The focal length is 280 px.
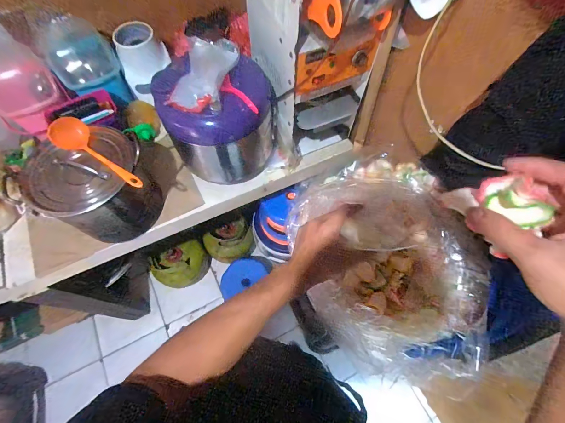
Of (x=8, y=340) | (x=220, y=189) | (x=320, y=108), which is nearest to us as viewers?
(x=320, y=108)

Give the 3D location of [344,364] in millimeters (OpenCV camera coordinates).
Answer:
(105, 261, 474)

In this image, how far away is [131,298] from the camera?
1370mm

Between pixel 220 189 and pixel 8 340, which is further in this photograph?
pixel 8 340

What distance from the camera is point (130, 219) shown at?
74.2 cm

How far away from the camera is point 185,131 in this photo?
0.648 m

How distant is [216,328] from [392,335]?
313mm

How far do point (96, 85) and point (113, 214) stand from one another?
412 mm

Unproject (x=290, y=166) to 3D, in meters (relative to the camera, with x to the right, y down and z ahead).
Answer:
(0.024, -0.135, 0.830)

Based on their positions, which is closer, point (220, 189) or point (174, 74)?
point (174, 74)

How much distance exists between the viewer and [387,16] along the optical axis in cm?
51.6

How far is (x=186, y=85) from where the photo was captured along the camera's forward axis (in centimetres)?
58.4

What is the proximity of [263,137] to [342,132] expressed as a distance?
0.293 meters

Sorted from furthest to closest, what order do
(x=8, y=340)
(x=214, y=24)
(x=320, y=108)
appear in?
(x=8, y=340) > (x=214, y=24) > (x=320, y=108)

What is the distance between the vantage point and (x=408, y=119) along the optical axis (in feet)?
2.263

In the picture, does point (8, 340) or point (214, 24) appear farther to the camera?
point (8, 340)

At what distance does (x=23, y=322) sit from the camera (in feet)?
3.810

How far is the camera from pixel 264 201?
1133 mm

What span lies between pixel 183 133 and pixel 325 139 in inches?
17.15

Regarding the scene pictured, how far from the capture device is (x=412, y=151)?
28.49 inches

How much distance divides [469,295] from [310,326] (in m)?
0.272

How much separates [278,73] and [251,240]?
891 mm

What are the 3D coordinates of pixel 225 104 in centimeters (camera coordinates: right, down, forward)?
(-12.9, -24.0, 62.8)
